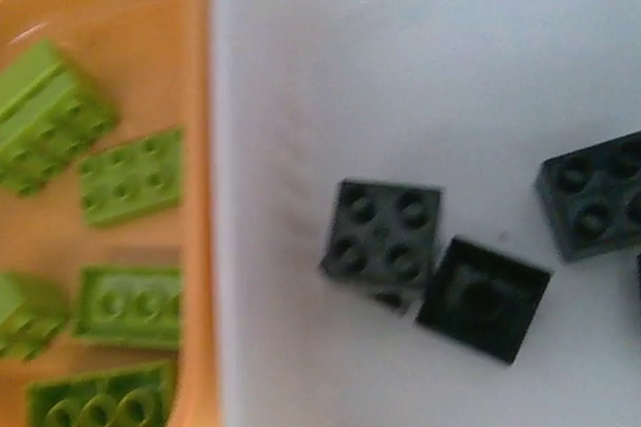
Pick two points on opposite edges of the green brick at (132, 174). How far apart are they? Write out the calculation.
Real size ≈ 3.2 cm
Edges: (124, 145), (145, 213)
Apparent size = √((145 - 124)² + (213 - 145)²) = 71 px
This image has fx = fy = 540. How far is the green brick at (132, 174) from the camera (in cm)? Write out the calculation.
Depth = focal length × real size / apparent size = 540 × 3.2 / 71 = 24.3 cm
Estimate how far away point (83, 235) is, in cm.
24.5
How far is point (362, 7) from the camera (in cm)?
22.0
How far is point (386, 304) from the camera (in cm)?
19.0
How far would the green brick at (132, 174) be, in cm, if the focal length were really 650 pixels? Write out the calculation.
Depth = focal length × real size / apparent size = 650 × 3.2 / 71 = 29.3 cm
